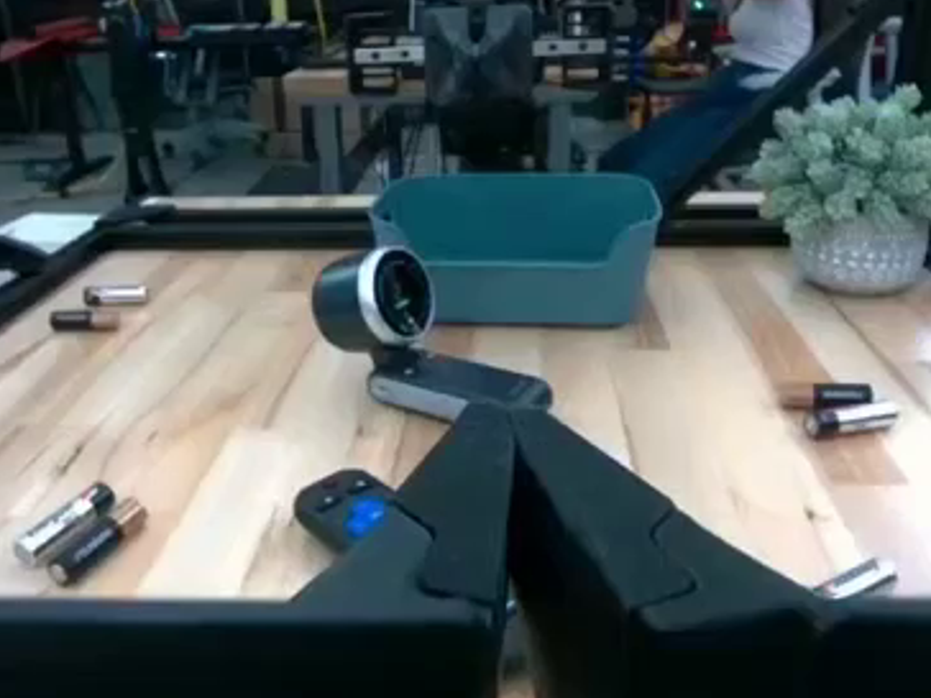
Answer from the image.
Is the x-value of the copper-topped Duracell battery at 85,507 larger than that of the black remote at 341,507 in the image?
no

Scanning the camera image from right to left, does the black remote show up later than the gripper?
yes

